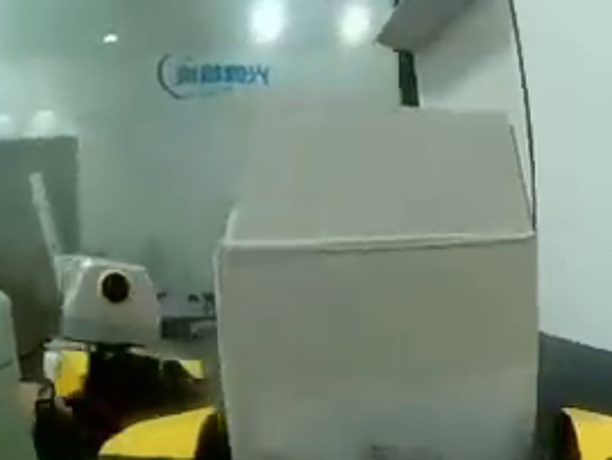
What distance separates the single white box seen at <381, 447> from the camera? roughly 8.7 centimetres
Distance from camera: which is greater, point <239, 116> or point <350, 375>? point <239, 116>
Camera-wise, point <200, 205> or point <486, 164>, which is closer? point <486, 164>
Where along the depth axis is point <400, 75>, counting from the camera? roughly 102.8 centimetres
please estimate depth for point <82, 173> roughly 93.6 centimetres
